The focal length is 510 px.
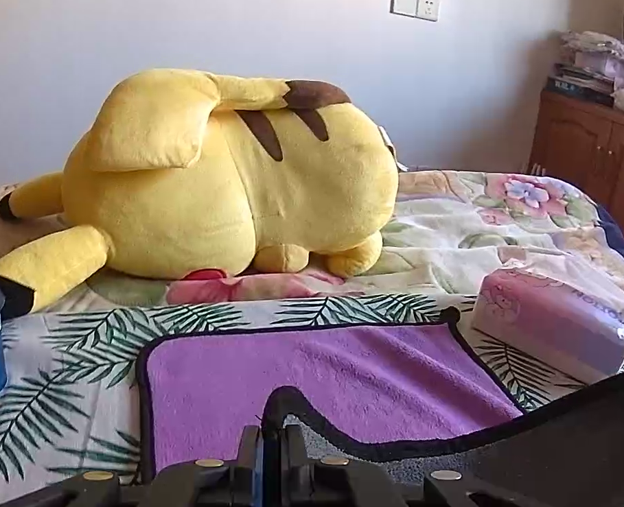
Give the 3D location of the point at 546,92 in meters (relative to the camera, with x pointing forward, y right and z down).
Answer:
(1.733, 0.890, -0.630)

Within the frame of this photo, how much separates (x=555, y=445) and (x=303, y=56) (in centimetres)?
148.4

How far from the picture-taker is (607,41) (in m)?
1.428

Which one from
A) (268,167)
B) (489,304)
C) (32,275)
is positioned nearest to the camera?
(32,275)

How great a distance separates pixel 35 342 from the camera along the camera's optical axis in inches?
14.24

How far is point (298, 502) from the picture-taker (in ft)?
0.303

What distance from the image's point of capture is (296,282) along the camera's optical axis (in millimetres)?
556

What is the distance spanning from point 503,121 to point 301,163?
4.808ft

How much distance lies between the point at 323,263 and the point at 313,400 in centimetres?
29.2

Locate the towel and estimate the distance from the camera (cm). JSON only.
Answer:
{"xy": [327, 380], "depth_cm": 36.9}

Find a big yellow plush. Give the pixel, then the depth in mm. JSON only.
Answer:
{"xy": [230, 181], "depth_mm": 528}

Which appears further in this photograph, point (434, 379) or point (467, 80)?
point (467, 80)

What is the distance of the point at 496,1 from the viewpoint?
1569 mm

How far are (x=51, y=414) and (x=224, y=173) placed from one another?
30.8 centimetres

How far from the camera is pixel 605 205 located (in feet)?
4.910

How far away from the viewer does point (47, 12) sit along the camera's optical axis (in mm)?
1224

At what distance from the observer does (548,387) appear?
1.309 ft

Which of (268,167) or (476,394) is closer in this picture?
(476,394)

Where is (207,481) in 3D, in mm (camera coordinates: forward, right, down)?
(91, -20, 44)
